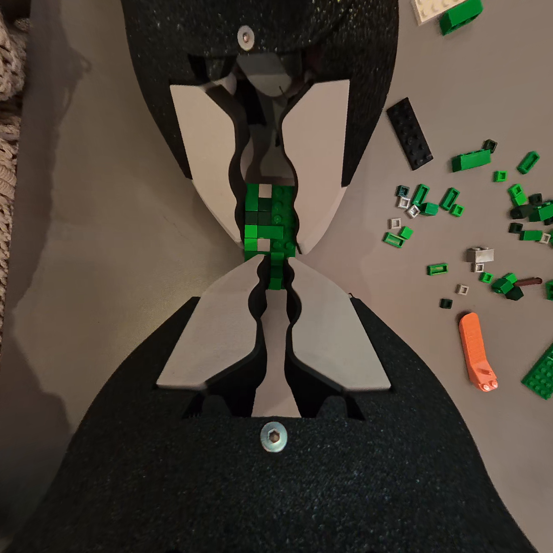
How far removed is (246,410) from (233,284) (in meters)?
0.147

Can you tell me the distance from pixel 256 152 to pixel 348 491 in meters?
0.181

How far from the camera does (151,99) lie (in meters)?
0.100

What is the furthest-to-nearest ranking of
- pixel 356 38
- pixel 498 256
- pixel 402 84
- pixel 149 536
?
pixel 498 256
pixel 402 84
pixel 356 38
pixel 149 536

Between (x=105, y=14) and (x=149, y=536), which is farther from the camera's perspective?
(x=105, y=14)

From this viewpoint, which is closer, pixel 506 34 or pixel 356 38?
pixel 356 38

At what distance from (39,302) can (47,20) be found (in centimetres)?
18.2

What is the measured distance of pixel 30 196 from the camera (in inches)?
6.23

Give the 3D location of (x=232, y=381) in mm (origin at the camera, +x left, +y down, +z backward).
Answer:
(12, 30, -66)

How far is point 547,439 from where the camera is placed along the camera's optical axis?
0.767ft

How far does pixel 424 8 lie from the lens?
0.521 feet

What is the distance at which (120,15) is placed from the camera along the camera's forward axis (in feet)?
0.482

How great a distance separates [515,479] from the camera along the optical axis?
0.238 metres

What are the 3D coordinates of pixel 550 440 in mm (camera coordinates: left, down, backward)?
(-277, 165, -234)

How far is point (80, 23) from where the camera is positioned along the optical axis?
0.478 feet

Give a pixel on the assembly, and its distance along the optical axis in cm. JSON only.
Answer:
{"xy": [269, 221], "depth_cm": 14.1}

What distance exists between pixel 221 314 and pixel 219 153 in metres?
0.077

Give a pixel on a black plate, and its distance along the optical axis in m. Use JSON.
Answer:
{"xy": [409, 134], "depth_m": 0.172}

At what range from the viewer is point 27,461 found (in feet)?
0.612
